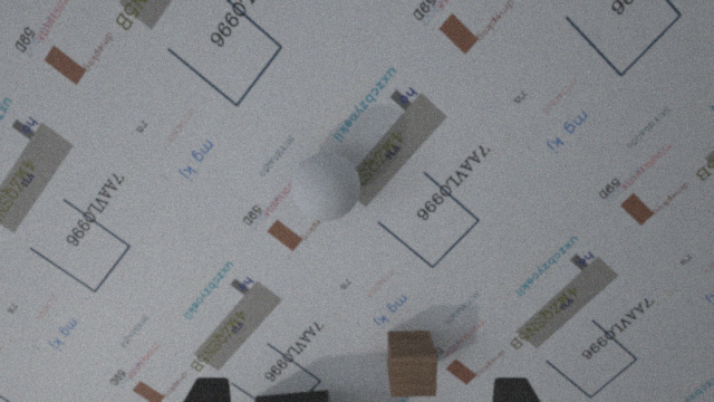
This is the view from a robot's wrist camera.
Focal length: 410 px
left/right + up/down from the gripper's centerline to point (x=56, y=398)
22.2 centimetres left and 14.6 centimetres down should do it.
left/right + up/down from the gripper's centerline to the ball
1.8 centimetres left and 2.1 centimetres up should do it.
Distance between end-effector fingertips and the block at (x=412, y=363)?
It's 17.4 centimetres.
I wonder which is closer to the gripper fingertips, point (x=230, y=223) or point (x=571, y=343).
Closest is point (x=230, y=223).
